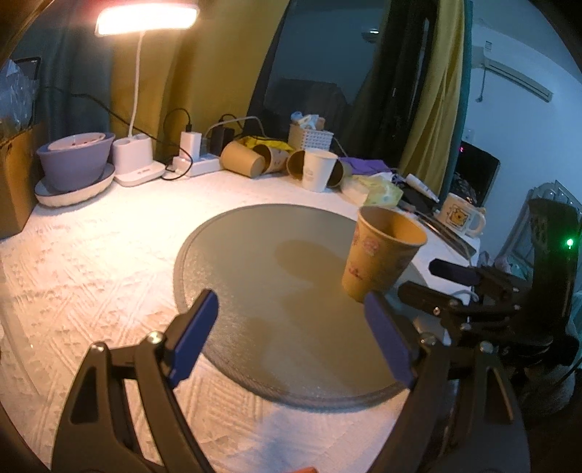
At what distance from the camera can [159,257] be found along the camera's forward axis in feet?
0.71

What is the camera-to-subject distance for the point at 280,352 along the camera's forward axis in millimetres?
160

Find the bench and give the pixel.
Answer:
(91, 254)

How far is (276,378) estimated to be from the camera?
140 mm

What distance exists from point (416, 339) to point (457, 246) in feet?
1.43

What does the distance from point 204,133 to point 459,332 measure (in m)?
0.57

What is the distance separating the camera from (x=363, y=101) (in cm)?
106.0

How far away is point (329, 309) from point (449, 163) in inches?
51.03

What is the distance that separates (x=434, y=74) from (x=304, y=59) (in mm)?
809

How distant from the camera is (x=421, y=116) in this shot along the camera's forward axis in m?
0.94

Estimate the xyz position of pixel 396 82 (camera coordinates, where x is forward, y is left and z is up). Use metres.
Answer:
(0.924, -0.595, 0.856)

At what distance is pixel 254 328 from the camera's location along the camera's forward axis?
175 millimetres

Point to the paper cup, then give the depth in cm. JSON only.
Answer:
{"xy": [382, 250], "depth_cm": 18.1}

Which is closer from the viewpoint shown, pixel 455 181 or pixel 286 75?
pixel 286 75

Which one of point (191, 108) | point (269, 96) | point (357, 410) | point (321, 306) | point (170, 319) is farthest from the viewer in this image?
point (269, 96)

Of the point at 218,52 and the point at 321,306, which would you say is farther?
the point at 218,52

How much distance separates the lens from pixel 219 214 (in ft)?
1.05

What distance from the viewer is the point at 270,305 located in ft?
0.65

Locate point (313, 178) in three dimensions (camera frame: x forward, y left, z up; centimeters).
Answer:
(47.2, -5.2, 12.6)
